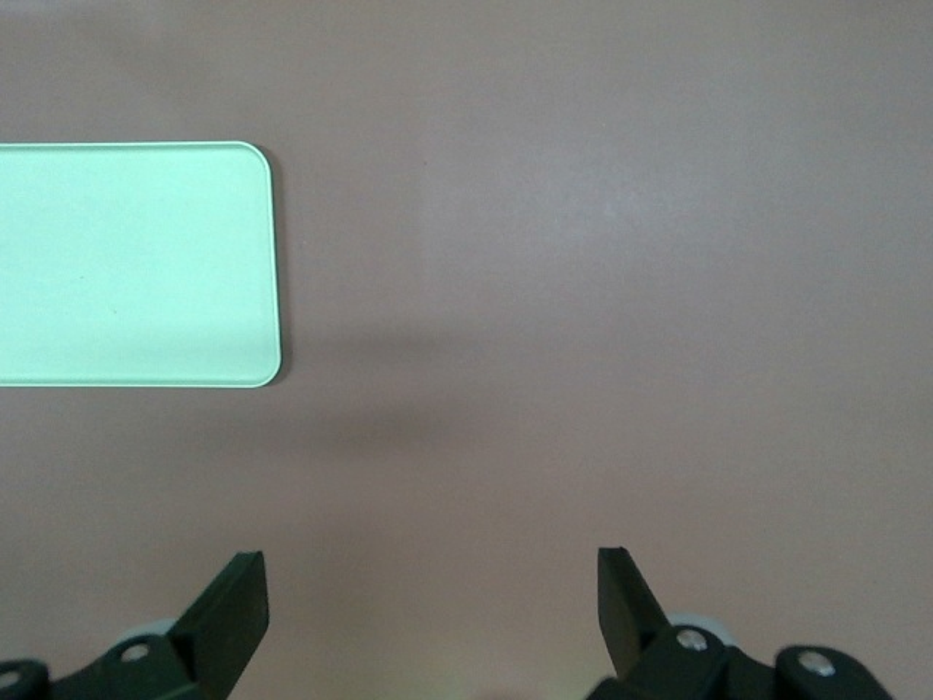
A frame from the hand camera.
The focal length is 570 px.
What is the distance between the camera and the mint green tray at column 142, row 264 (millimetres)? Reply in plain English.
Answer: The depth is 618 mm.
